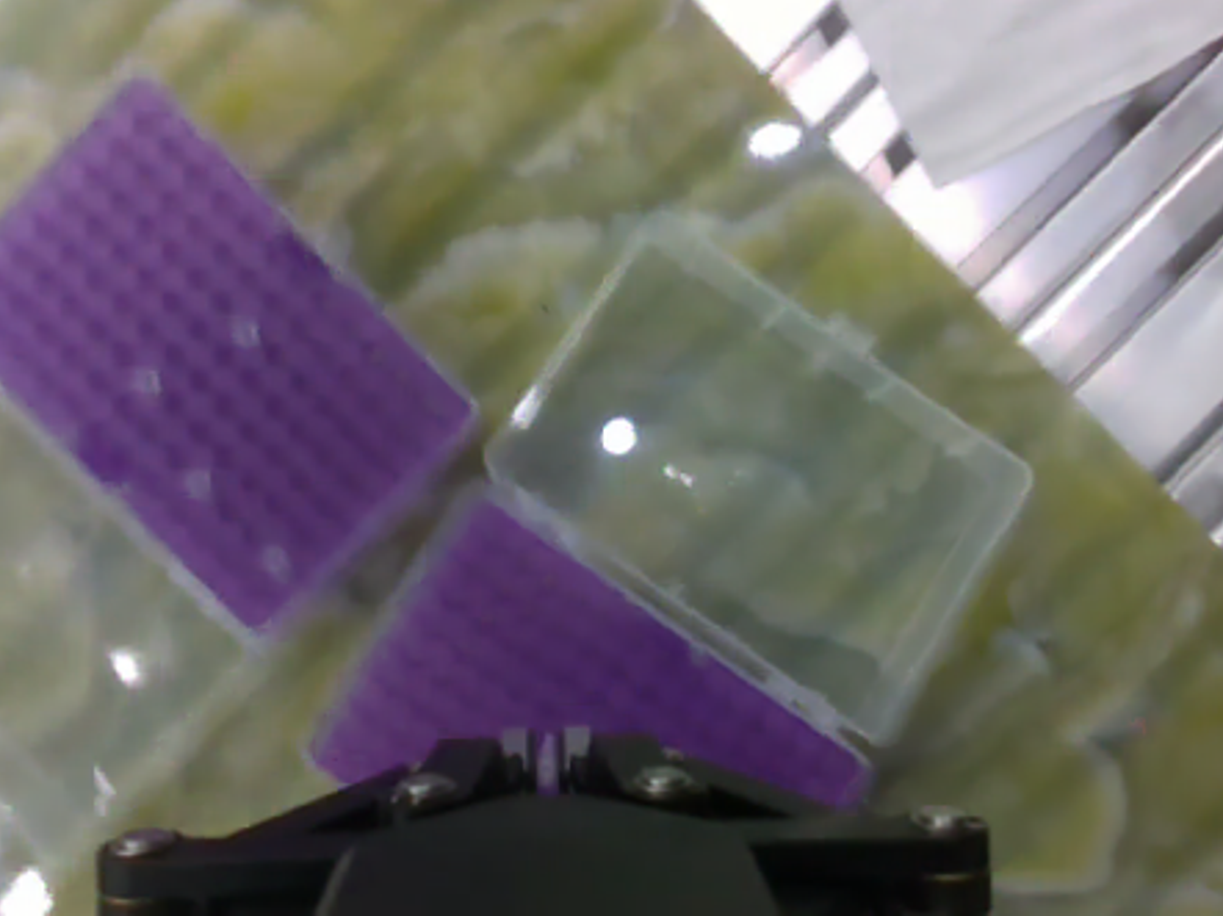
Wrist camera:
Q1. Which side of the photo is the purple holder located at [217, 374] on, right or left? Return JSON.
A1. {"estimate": "left"}

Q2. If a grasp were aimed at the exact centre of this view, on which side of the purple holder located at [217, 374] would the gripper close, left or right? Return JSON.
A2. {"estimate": "right"}

